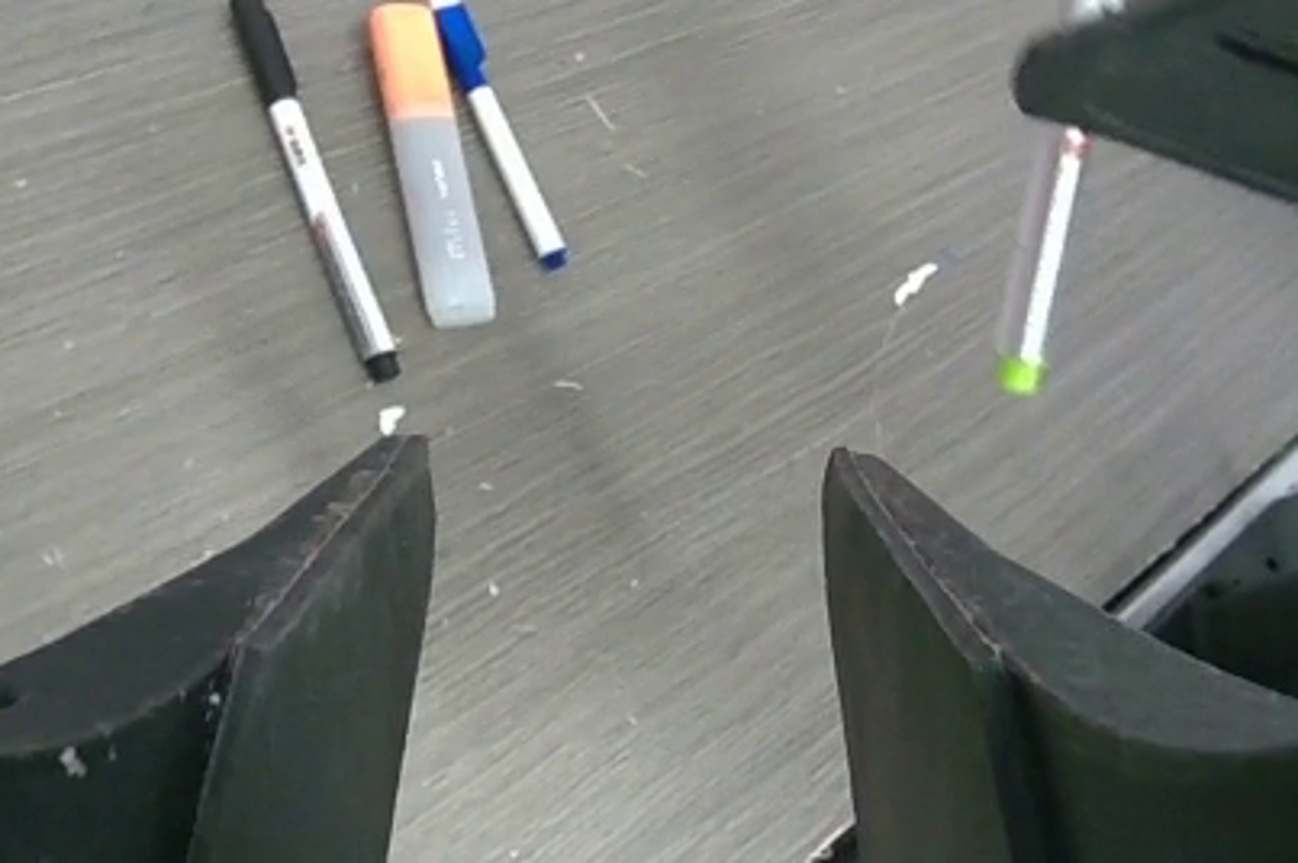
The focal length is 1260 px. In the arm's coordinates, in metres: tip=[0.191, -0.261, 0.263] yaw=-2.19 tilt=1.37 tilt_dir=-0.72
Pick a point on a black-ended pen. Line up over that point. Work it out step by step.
Black-ended pen: pixel (259, 33)
Where the gripper would land: (232, 745)
Error right in the picture ≈ -0.028 m (measured parallel to the ground, though from here the point appears right of the landing spot)
Error up in the picture ≈ 0.224 m
Picture right, in the arm's axes = (cos(yaw), sin(yaw)) = (cos(-2.19), sin(-2.19)) = (-0.580, -0.814)
Picture up, in the arm's axes = (-sin(yaw), cos(yaw)) = (0.814, -0.580)
Move = error right × picture right + error up × picture up = -0.028 × (-0.580, -0.814) + 0.224 × (0.814, -0.580) = (0.199, -0.107) m
Goal = tip + move = (0.191, -0.261) + (0.199, -0.107) = (0.390, -0.368) m
Length of the move = √(0.199² + (-0.107)²) = 0.226 m
Lined up already (within 0.02 m)? 0.226 ≥ 0.02, so no
